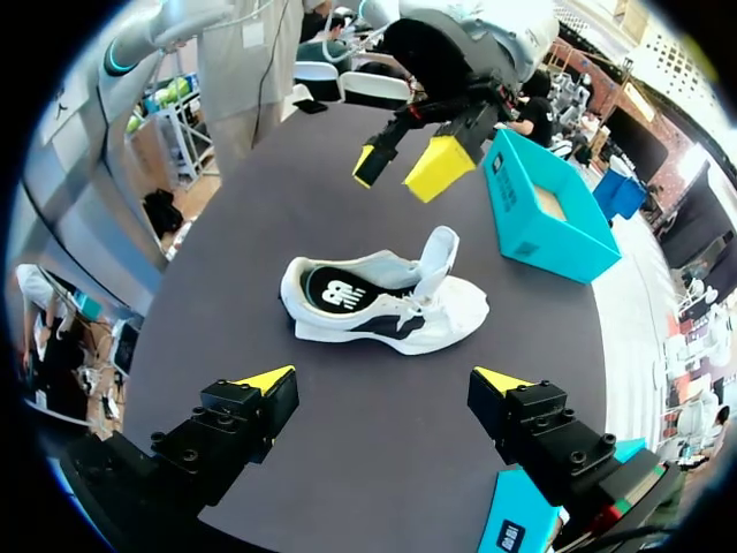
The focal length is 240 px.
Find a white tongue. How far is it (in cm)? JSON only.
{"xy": [441, 247], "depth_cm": 25.6}
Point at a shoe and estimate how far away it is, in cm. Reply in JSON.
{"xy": [387, 298], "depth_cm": 24.8}
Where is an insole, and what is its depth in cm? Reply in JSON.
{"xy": [339, 293], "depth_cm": 28.7}
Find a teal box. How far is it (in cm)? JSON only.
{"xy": [577, 248], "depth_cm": 38.0}
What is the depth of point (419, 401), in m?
0.309
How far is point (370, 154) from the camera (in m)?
0.187
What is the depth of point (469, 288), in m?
0.339
